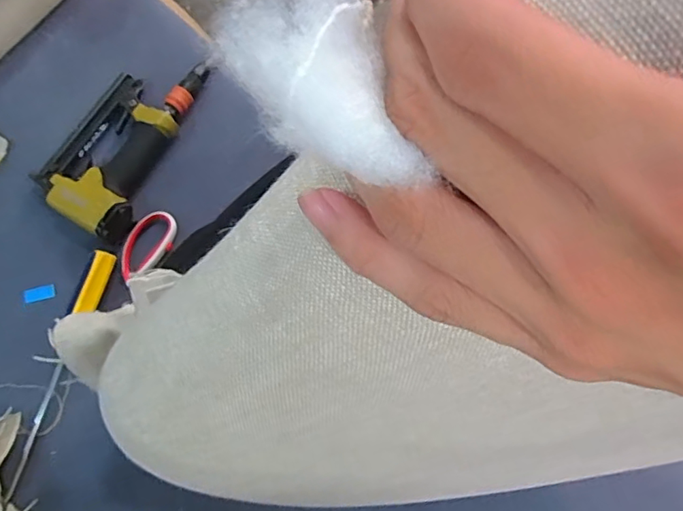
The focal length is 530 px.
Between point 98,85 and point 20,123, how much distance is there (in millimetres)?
112

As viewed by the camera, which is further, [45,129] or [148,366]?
[45,129]

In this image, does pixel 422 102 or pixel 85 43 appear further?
pixel 85 43

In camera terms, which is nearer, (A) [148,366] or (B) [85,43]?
(A) [148,366]

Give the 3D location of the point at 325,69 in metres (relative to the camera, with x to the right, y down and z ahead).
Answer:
(-0.003, -0.035, 0.099)

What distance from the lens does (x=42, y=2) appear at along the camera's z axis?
0.730 meters

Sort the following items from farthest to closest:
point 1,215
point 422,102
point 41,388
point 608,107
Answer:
1. point 1,215
2. point 41,388
3. point 422,102
4. point 608,107

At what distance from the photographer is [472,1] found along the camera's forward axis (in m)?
0.089

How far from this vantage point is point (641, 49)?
9.5 centimetres

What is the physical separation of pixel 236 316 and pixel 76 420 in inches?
20.02

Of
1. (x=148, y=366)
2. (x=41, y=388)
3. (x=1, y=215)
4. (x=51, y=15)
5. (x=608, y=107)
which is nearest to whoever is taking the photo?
(x=608, y=107)

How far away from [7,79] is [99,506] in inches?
21.52

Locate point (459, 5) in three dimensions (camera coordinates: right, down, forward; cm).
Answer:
(2.0, -4.3, 8.9)

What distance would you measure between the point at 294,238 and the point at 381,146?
0.057 meters

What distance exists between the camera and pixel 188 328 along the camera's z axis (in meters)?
0.196

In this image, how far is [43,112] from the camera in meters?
0.668

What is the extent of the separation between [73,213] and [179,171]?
13.1 centimetres

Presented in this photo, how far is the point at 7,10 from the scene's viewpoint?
698mm

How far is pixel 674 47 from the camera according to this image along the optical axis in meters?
0.093

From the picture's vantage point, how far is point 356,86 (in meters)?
0.101

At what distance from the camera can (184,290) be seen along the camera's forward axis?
20.8 cm

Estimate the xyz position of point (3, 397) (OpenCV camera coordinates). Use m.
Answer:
(-0.374, 0.158, 0.581)

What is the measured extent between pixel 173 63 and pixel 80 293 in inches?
12.65
